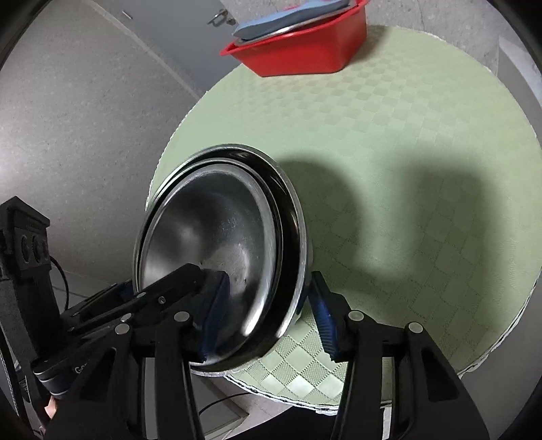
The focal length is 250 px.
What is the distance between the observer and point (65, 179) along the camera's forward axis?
98.4 centimetres
